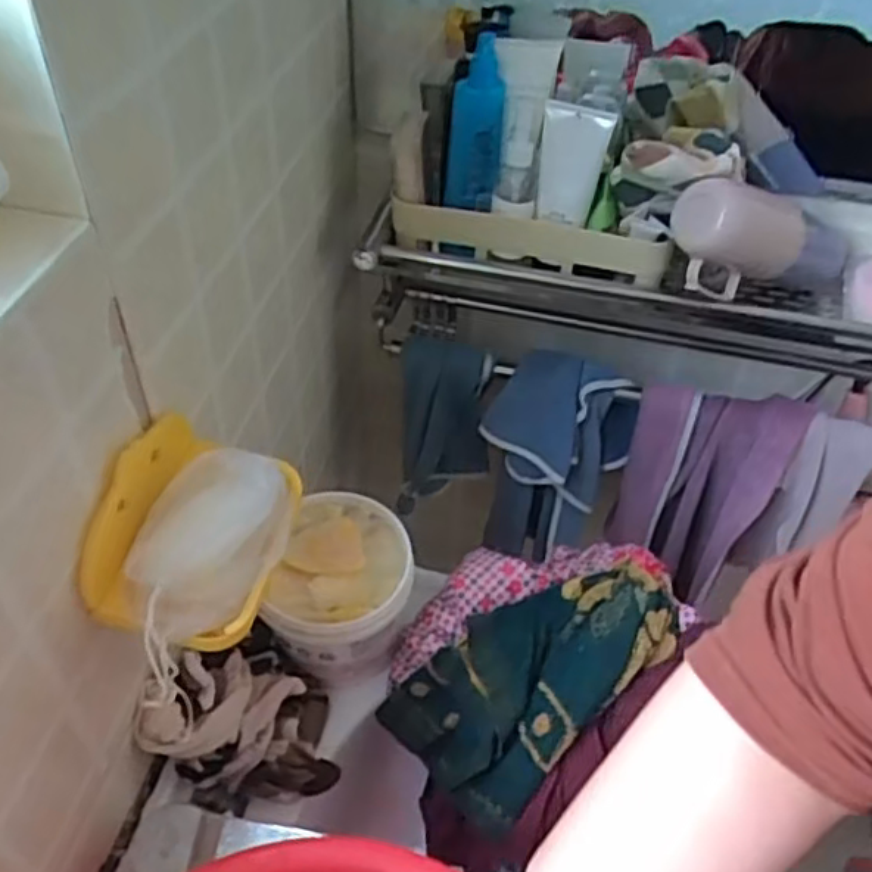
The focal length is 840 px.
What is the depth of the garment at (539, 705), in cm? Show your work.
Endpoints: (432, 777), (657, 566)
True size ≈ 24.6 cm
Apparent size = √((657 - 432)² + (777 - 566)²) = 308 px
Depth = focal length × true size / apparent size = 840 × 24.6 / 308 = 67.1 cm
